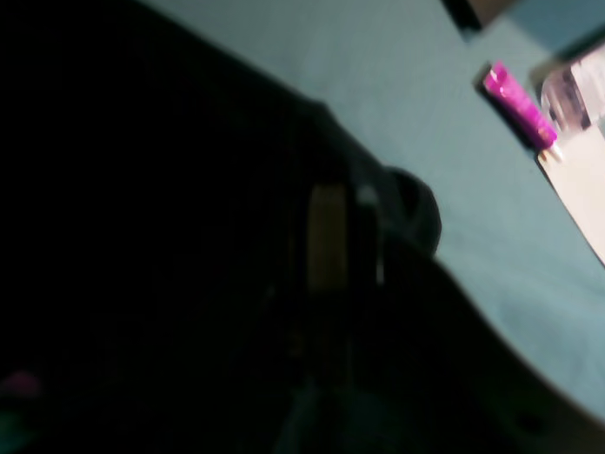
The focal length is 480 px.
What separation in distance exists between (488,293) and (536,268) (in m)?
0.05

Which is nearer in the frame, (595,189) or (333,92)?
(333,92)

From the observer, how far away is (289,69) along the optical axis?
248 millimetres

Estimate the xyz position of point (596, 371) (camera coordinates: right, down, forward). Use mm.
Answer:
(226, 111, 344)

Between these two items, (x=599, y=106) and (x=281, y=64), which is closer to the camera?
(x=281, y=64)

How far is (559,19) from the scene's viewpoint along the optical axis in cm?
34.9

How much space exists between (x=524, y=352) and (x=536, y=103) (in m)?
0.18

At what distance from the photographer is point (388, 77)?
0.903ft

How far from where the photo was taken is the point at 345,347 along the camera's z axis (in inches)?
3.85

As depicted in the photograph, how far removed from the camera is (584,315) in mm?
341

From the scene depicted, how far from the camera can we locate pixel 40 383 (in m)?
0.19

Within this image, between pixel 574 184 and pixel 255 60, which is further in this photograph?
pixel 574 184

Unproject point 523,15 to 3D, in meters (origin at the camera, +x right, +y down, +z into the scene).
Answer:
(0.158, -0.150, 0.332)

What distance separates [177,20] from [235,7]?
0.097 feet

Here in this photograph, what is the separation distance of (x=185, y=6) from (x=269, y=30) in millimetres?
41

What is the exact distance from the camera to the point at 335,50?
0.856ft

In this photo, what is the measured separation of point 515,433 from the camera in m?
0.05

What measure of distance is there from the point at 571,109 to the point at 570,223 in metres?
0.08

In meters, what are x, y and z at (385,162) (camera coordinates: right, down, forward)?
(0.048, -0.037, 0.270)

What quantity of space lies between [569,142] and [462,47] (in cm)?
11.5

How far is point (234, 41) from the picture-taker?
0.24 m
